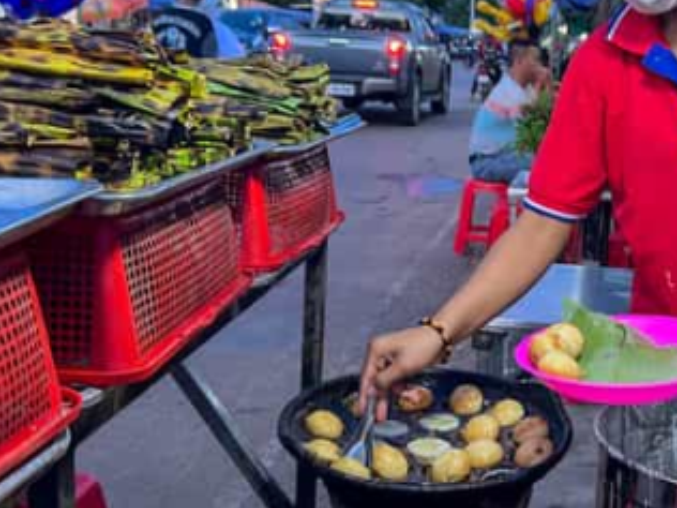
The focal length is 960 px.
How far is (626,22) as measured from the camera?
6.73 feet

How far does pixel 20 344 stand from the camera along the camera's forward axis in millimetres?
1532

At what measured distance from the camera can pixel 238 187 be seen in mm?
2667

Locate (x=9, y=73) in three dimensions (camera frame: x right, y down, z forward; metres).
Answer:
(-0.65, -0.36, 2.03)

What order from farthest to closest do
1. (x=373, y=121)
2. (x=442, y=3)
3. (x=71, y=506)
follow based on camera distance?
1. (x=442, y=3)
2. (x=373, y=121)
3. (x=71, y=506)

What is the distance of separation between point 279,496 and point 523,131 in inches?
172

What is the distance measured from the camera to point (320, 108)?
3.39 metres

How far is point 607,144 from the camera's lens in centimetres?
206

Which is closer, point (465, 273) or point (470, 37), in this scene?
point (465, 273)

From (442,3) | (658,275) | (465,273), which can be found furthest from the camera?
(442,3)

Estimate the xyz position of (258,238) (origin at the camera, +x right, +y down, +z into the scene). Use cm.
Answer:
(-22, -4, 272)

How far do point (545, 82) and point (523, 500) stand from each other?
626 cm

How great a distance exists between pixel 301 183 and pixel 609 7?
4455 mm

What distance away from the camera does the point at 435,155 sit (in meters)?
14.4

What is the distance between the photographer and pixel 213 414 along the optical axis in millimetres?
3394

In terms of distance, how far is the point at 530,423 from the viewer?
8.21ft

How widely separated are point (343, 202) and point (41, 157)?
904cm

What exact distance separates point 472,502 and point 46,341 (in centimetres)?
101

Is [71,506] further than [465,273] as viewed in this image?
No

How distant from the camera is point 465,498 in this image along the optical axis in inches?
82.3

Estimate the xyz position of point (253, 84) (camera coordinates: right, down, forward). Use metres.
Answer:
(-0.26, -0.53, 3.08)

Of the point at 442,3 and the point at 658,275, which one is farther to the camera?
the point at 442,3

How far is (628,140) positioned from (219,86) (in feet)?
4.73
